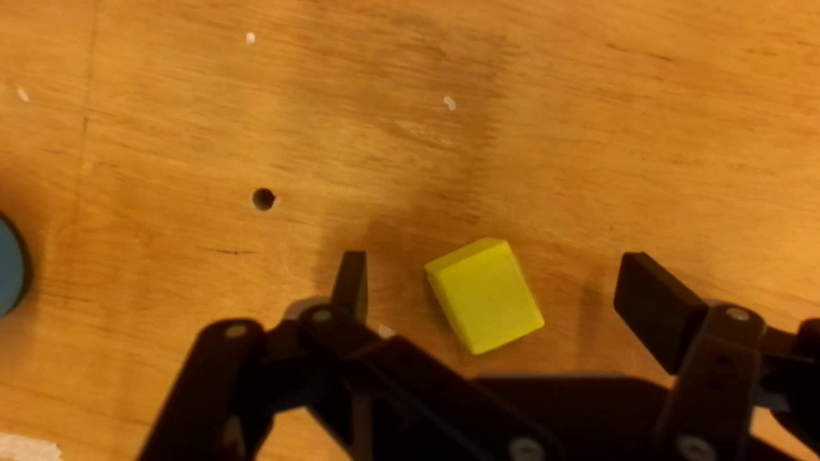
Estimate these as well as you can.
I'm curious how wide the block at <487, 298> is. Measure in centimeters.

Maybe 3.1 cm.

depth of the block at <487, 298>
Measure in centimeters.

About 16.7 cm.

